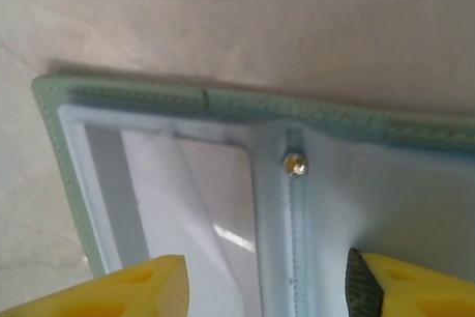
Where do I need to move, side to side and up and down, to be pointing at the pale card at (196, 203)? Measure in cm. Round it. -> Left: 2 centimetres, then up: 1 centimetre.
how far do I still have to push forward to be even with the pale card at (196, 203)
Measure in cm. Round it. -> 2 centimetres.
